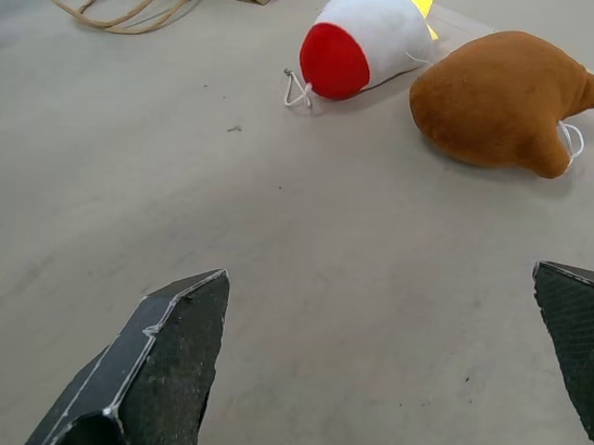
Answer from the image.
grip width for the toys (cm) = 9.5
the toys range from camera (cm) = 20.9
